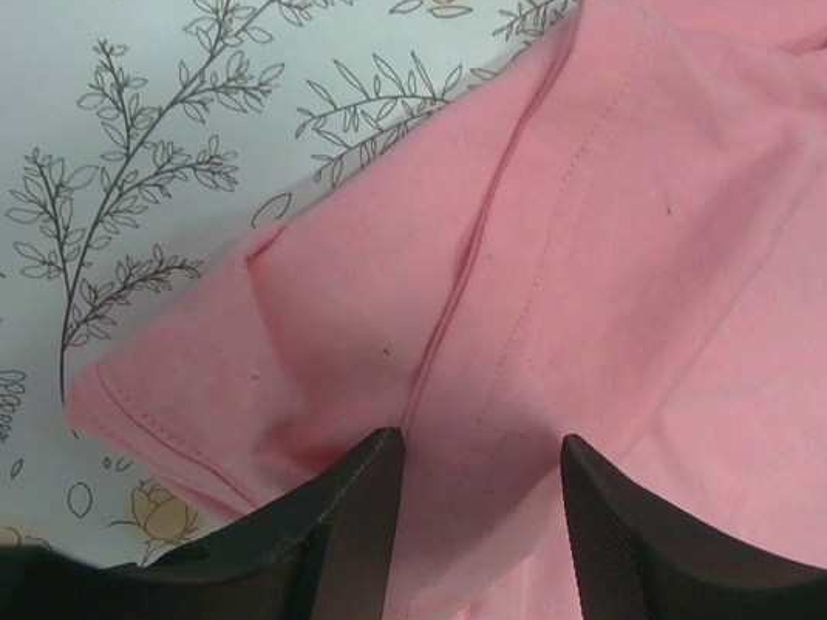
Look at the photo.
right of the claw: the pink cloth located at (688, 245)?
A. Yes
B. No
A

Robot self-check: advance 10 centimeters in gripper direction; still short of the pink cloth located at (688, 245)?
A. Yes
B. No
B

